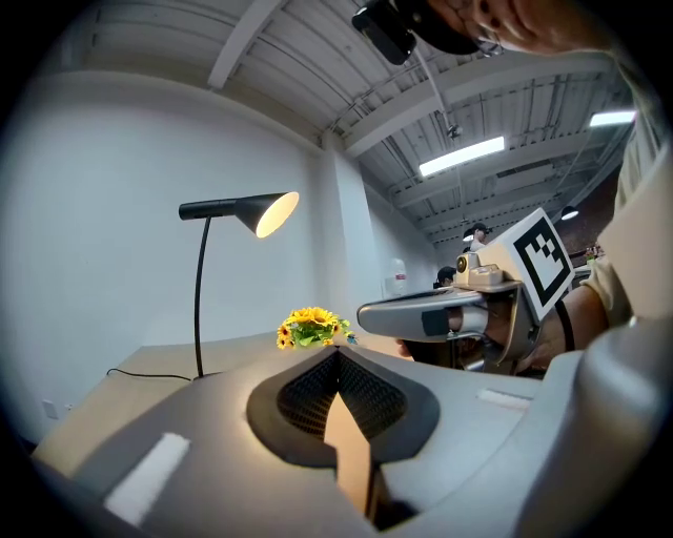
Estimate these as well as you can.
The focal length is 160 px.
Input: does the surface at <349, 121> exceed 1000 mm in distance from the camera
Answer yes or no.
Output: Yes.
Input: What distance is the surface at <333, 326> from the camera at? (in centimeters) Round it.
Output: Roughly 43 cm.
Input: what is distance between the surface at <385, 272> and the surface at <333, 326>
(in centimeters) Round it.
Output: Roughly 184 cm.
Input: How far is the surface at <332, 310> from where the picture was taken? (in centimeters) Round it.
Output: Roughly 145 cm.
